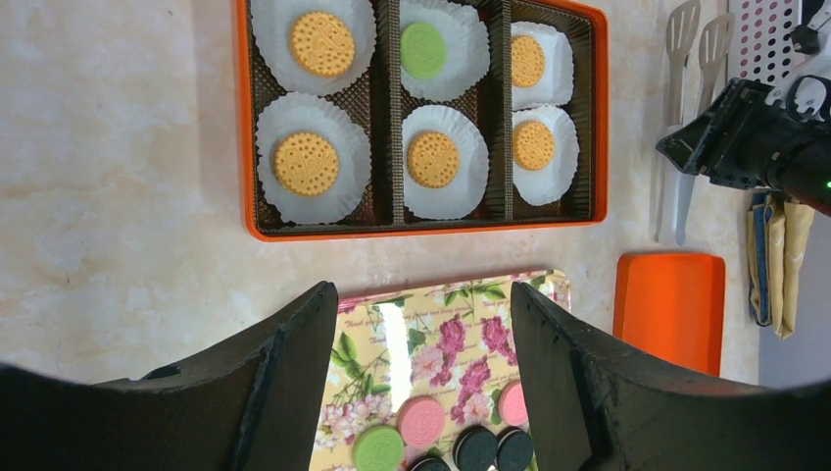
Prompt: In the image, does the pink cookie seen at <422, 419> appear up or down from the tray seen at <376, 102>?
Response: down

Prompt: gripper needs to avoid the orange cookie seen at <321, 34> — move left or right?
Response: right

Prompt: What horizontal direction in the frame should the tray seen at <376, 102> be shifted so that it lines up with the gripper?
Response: right

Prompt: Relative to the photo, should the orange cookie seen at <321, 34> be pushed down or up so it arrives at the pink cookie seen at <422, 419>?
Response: down

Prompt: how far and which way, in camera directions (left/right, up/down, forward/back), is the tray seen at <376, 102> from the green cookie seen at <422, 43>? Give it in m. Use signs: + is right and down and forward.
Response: [-0.036, 0.058, -0.025]

